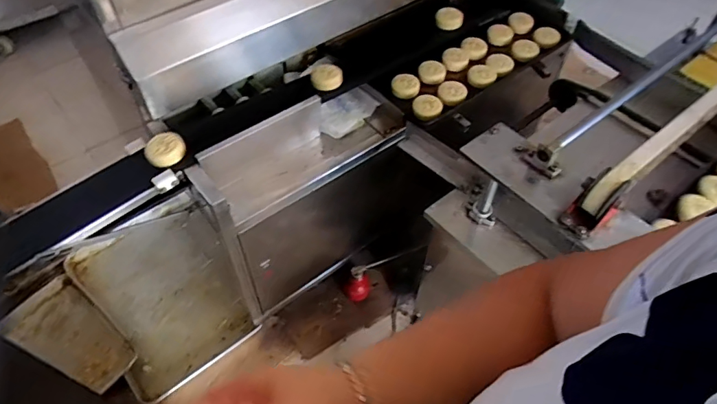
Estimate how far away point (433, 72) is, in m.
1.272
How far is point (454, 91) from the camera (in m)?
1.226
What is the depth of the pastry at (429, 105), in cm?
119.9
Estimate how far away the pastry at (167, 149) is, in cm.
98.3
